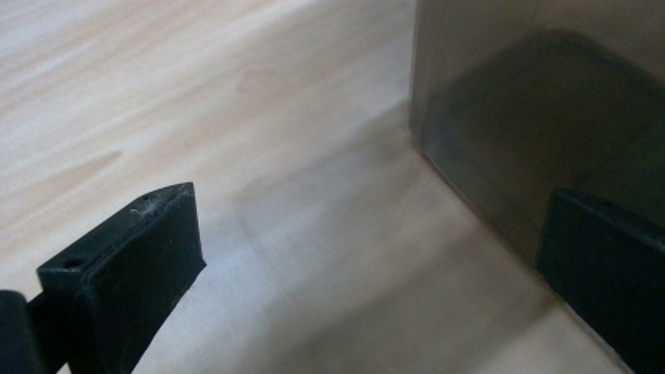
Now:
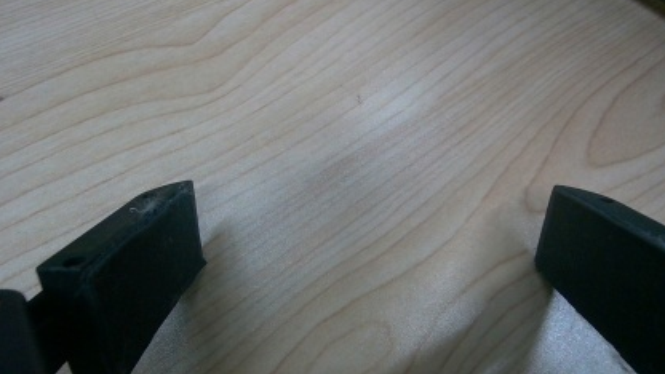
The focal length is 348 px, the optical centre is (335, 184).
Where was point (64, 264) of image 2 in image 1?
on the gripper
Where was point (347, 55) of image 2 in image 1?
out of view
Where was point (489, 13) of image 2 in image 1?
out of view
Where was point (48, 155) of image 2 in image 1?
out of view
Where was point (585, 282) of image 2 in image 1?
on the gripper
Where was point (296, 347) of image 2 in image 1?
out of view
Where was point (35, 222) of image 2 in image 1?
out of view
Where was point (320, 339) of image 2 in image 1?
out of view
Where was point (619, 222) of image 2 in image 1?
on the gripper
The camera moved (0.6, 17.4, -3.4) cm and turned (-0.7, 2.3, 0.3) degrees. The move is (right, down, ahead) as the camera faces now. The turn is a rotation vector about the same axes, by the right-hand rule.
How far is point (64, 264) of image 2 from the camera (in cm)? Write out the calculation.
Same point in image 1: it moves with the camera, so can't triangulate
Estimated depth ≈ 5.4 cm
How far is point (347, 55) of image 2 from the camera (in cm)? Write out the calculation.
Same point in image 1: out of view, so can't triangulate
Estimated depth ≈ 12.7 cm
